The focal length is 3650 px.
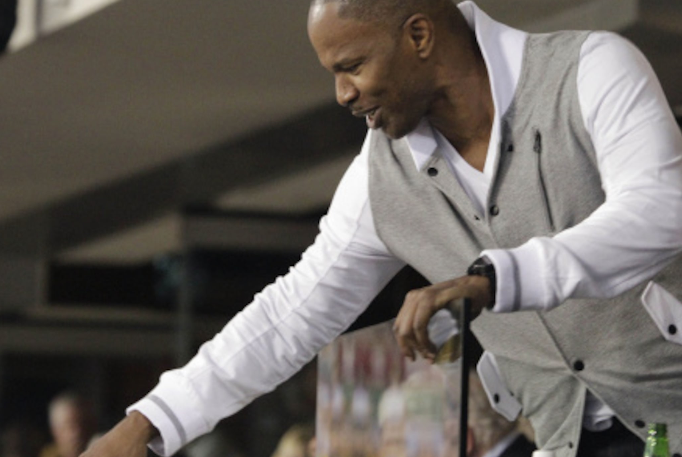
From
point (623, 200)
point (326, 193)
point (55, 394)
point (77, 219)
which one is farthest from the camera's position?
point (55, 394)

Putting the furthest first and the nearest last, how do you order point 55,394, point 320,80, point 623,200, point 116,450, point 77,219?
point 55,394 → point 77,219 → point 320,80 → point 116,450 → point 623,200

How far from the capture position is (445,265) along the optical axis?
581 centimetres

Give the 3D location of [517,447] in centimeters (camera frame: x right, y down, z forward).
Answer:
(29, 37, 608)

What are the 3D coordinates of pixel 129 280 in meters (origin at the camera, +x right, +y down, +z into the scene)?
(-1.67, 0.41, 28.84)

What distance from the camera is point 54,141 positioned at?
19476 mm

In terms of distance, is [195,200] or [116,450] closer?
[116,450]

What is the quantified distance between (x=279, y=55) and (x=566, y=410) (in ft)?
31.6

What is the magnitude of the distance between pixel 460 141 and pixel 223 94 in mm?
11354

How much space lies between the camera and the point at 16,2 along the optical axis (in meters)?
14.0

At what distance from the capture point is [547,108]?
5360mm

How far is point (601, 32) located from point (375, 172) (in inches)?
24.6

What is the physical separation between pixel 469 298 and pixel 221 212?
694 inches

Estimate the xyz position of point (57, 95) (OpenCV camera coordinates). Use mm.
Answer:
(-1324, -620, 17067)

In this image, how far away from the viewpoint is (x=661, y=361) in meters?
5.46

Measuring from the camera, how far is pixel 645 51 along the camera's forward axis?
45.5ft

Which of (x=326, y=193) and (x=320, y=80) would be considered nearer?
(x=320, y=80)

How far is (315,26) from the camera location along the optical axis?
5.36 metres

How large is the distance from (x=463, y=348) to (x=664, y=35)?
860cm

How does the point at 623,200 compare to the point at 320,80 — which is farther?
the point at 320,80

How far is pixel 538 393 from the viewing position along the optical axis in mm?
5773

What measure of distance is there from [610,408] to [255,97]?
1151cm

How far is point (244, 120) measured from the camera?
719 inches
